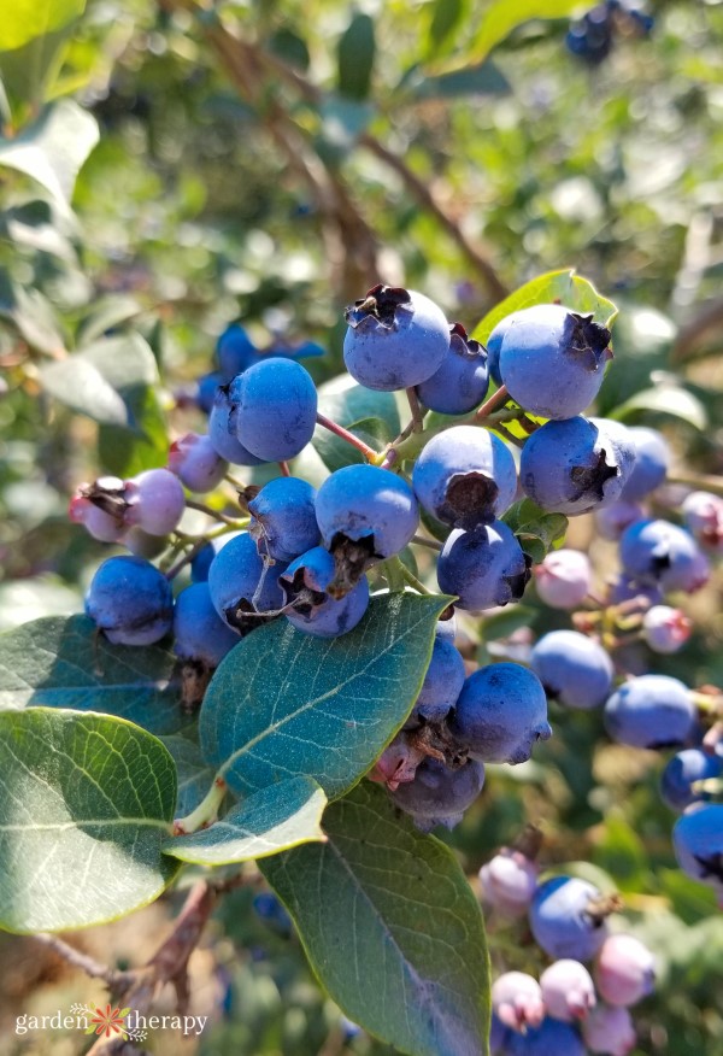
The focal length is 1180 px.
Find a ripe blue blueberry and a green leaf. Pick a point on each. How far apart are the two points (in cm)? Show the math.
Ripe blue blueberry: pixel (364, 520), depth ≈ 14.6 cm
Green leaf: pixel (318, 698), depth ≈ 15.8 cm
Difference in the image plane ≈ 2.5 cm
Depth difference = 15.8 − 14.6 = 1.2 cm
Total distance = √(difference in the image plane² + depth difference²) = √(2.5² + 1.2²) = 2.8 cm
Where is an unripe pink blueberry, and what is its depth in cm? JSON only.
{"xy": [624, 971], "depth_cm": 21.9}
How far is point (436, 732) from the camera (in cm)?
15.9
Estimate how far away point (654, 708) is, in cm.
20.9
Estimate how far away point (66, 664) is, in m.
0.18
